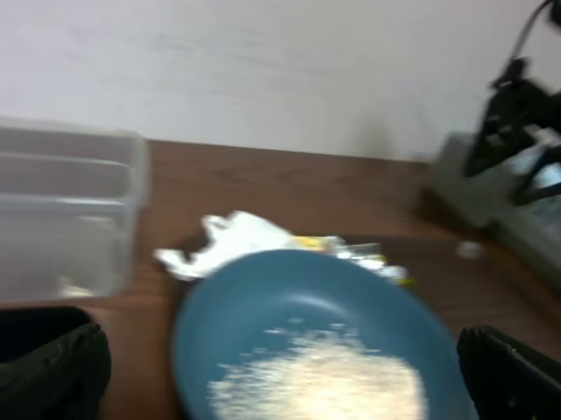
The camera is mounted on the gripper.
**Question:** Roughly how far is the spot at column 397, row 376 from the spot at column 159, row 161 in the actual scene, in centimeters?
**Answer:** About 40.8 cm, straight-line.

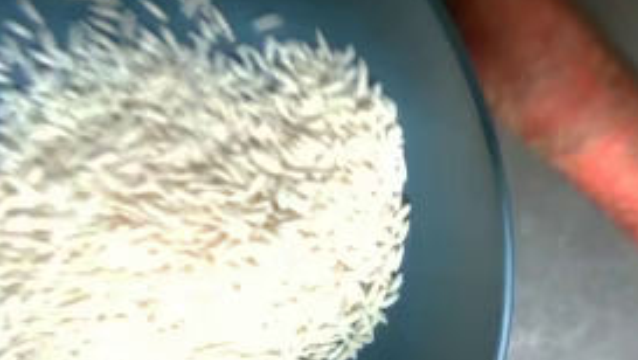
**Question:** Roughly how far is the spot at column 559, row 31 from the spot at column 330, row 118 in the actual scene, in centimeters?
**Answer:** About 5.4 cm, straight-line.

